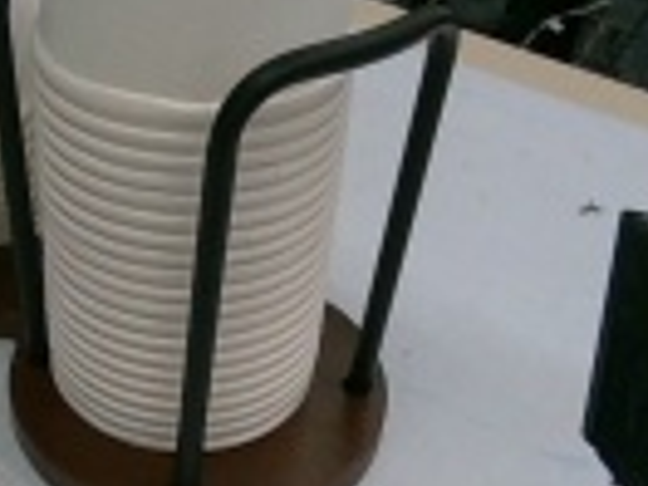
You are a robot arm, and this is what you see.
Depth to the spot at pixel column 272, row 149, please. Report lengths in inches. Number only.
9.1
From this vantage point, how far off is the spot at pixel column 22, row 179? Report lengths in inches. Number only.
10.4
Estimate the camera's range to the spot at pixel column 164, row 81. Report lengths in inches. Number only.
8.6
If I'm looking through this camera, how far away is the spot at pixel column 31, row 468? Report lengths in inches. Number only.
11.0
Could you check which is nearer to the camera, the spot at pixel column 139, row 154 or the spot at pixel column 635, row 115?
spot at pixel column 139, row 154
